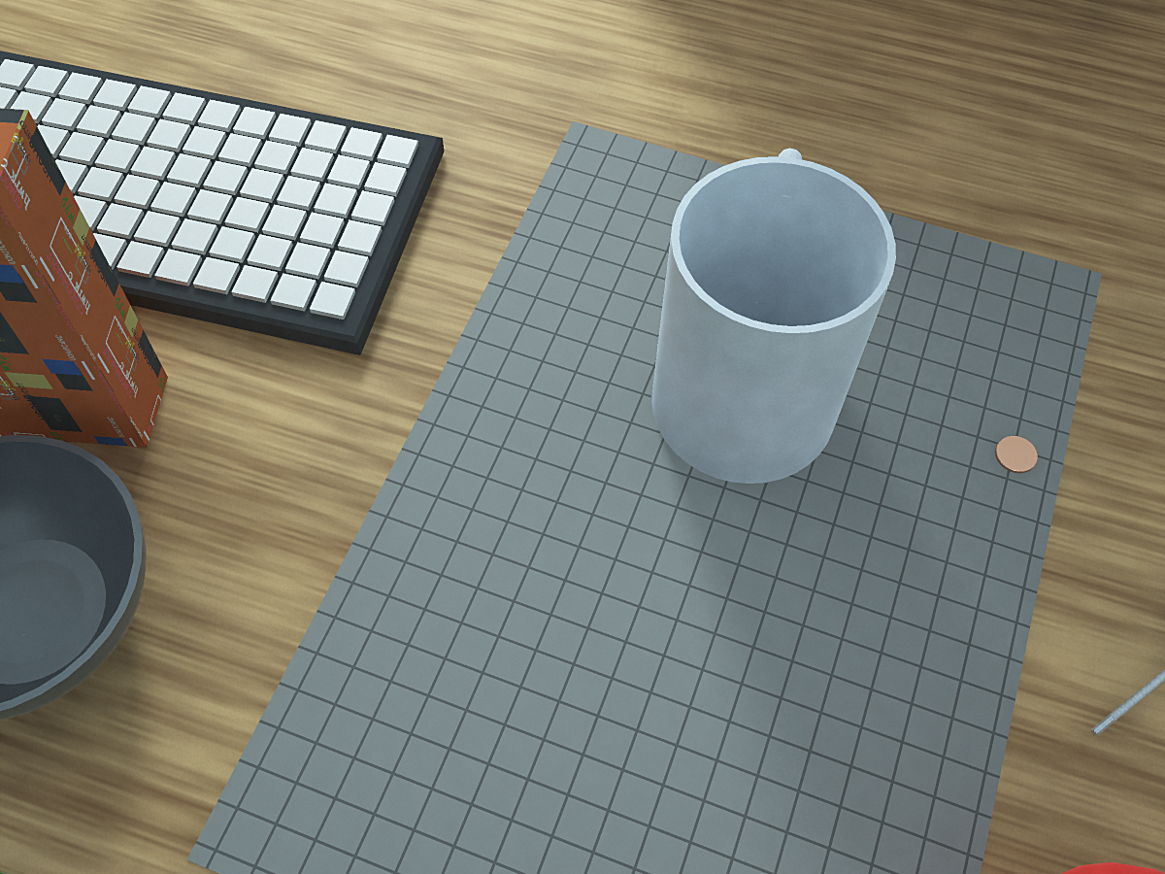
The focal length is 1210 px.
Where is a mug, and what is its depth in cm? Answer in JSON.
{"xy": [775, 273], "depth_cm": 52.7}
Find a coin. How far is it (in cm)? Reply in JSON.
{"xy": [1015, 454], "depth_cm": 53.5}
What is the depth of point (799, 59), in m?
0.661
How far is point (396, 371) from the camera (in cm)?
55.6
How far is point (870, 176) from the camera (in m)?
0.619
